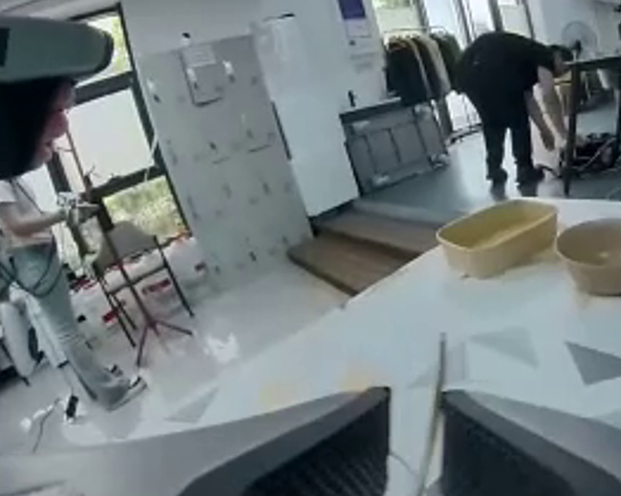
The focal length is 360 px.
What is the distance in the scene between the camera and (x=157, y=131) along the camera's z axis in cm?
253.7

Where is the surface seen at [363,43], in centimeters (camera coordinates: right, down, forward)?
(44.4, -207.1, 331.1)

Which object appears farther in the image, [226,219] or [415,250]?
[226,219]

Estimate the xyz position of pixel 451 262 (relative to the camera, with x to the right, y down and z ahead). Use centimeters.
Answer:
(19.2, 2.2, 46.7)

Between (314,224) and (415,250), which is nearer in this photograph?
(415,250)

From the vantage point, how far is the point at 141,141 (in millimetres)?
3153

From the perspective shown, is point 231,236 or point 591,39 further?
point 591,39

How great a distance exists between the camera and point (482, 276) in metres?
0.430

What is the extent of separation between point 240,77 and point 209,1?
0.930 metres

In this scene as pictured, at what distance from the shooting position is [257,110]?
273.9 centimetres

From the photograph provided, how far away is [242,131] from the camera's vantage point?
9.001ft

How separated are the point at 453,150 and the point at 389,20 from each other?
168.3 cm

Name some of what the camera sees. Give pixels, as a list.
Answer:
- thin spoon handle (437,390)

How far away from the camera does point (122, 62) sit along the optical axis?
2912 mm

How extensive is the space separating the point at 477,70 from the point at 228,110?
1810mm

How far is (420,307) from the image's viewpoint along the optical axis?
17.22 inches

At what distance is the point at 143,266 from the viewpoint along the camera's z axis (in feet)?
9.105

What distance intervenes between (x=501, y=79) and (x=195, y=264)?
2.644 meters
